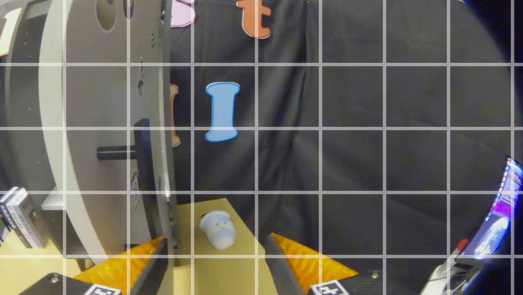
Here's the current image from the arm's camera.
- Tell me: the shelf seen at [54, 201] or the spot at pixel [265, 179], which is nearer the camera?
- Of the shelf seen at [54, 201] and the spot at pixel [265, 179], the camera is closer to the shelf seen at [54, 201].
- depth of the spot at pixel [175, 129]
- In this image, the depth of the spot at pixel [175, 129] is roughly 1.013 m.
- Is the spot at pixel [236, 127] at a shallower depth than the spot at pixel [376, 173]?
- no
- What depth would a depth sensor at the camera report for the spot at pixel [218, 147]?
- From the lens, the spot at pixel [218, 147] is about 1.156 m away.
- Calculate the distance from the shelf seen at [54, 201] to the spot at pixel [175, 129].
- A string stretched from the shelf seen at [54, 201] to the spot at pixel [175, 129] would measure 0.745 m.
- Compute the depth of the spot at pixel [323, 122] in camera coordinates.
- The spot at pixel [323, 122] sits 1.061 m from the camera.
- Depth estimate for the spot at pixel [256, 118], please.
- From the viewpoint of this photo, the spot at pixel [256, 118] is 1.172 m away.
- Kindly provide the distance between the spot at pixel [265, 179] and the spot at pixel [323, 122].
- In the real scene, the spot at pixel [265, 179] and the spot at pixel [323, 122] are separated by 0.537 m, point to point.
